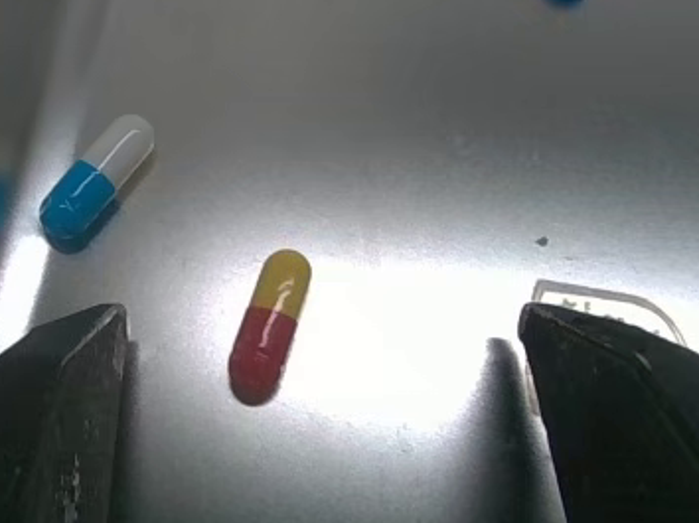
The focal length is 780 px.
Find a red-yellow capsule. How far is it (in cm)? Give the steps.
Position in the image: (269, 322)
Edge pixels: (243, 403), (293, 252)
Apparent span = sqrt((293 - 243)^2 + (403 - 252)^2) = 159 px
True span: about 2.3 cm
Distance from the camera = focal length * true span / apparent span = 780 * 2.3 / 159 = 11.3 cm
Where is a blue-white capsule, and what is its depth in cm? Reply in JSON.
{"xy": [95, 178], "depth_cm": 11.5}
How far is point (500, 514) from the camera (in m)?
0.10
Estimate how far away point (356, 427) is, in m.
0.10
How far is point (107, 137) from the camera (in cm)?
12.0
